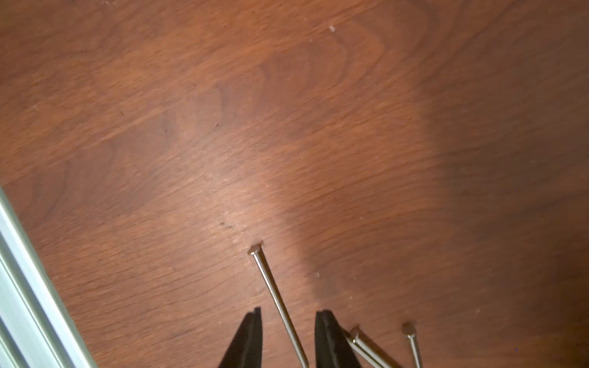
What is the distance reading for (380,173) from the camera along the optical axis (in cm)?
12.2

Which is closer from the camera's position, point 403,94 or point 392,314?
point 403,94

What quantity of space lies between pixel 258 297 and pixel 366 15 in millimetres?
136

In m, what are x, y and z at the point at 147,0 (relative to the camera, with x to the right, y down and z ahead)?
(-0.065, -0.075, 0.113)

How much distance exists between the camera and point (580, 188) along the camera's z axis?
0.118 m

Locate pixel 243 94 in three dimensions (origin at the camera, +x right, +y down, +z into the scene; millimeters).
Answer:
(-23, -38, 119)

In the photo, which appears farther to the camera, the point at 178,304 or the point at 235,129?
the point at 178,304

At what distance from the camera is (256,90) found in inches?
4.64

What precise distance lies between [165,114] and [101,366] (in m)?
0.150

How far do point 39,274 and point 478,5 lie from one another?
254mm

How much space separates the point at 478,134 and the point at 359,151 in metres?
0.053

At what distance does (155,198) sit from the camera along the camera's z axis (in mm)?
132

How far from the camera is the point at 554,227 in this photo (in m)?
0.122

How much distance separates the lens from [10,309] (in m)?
0.153

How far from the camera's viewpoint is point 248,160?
12.5 cm

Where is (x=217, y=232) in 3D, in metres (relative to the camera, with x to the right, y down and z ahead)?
(-0.040, 0.023, 0.133)

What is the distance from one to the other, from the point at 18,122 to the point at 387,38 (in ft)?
0.595

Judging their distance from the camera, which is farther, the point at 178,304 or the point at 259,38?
the point at 178,304

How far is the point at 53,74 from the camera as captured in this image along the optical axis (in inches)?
4.81

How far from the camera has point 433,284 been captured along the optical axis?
5.16 inches
